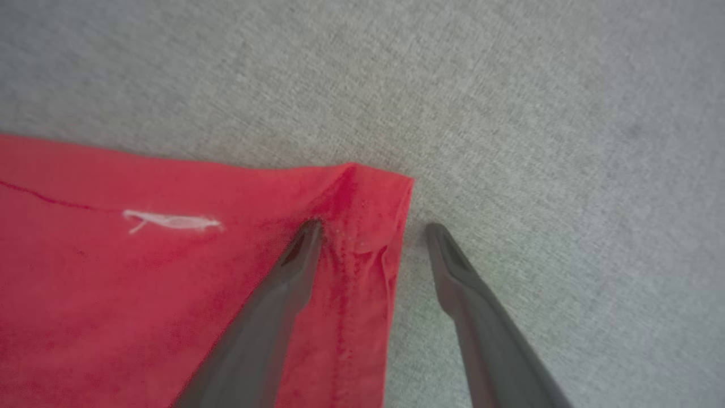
Check which of the spot at [153, 110] and the spot at [553, 204] is farther from the camera.
spot at [553, 204]
Check which of the spot at [337, 272] and the spot at [672, 136] is farther from the camera.
spot at [672, 136]
Check which of the spot at [488, 18] and the spot at [655, 287] is farther from the camera.
spot at [655, 287]
Depth to the spot at [425, 245], please. Give it in cm.
9.6
From the spot at [553, 204], how far is the spot at [425, 245] in cm?
5.2
Estimate how far the spot at [488, 18] lies from the spot at [655, 287] in the physical scene. Give it in cm.
13.2
